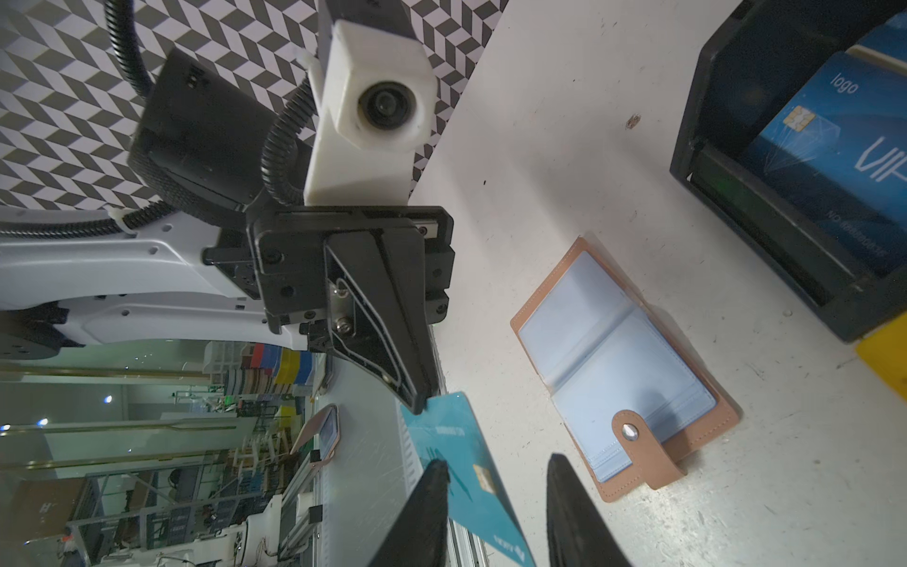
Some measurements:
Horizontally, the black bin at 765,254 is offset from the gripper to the right.
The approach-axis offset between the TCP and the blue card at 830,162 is 97 mm.
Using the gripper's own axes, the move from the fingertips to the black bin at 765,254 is 131 mm right, 38 mm up and 78 mm forward.
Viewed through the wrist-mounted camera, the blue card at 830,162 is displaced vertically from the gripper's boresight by 73 mm up.
